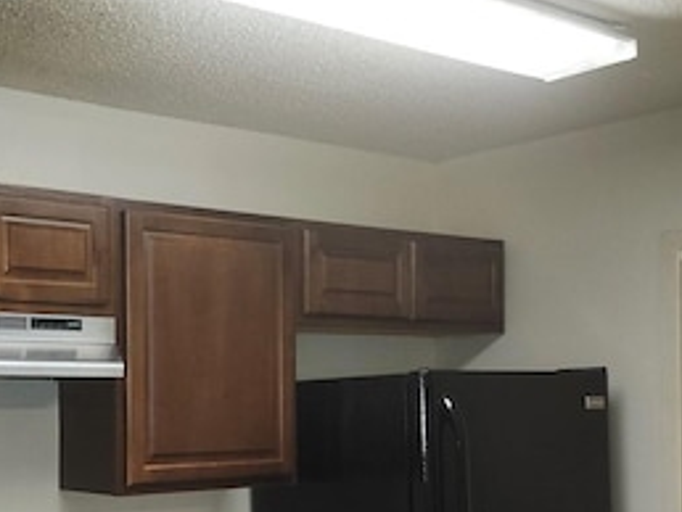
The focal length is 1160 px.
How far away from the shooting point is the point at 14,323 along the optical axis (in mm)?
2482

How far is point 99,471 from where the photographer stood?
272 cm

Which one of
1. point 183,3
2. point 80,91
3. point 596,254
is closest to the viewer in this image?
point 183,3

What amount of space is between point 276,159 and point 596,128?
0.95m

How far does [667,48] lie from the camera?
2.85m

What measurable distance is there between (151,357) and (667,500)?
1553 millimetres

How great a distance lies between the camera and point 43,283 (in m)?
2.57

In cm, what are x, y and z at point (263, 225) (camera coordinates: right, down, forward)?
(-20, -8, 303)

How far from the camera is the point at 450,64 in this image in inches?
111

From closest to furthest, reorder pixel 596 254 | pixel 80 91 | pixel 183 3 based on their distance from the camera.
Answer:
pixel 183 3, pixel 80 91, pixel 596 254

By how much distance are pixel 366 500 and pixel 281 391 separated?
0.36m

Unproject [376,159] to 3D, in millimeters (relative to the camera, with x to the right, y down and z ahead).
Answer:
(106, -301, 3821)

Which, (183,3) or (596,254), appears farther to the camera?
(596,254)

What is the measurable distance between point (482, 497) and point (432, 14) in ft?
4.15

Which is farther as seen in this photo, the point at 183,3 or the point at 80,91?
the point at 80,91

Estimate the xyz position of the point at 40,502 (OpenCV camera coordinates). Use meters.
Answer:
(-0.76, 0.62, 2.84)

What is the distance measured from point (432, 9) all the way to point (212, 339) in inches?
39.4

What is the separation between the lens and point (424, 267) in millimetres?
3520

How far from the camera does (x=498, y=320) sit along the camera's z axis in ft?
12.3

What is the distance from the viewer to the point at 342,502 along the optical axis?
3047 millimetres

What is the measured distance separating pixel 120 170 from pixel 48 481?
0.86 meters

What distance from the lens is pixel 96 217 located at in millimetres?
2679
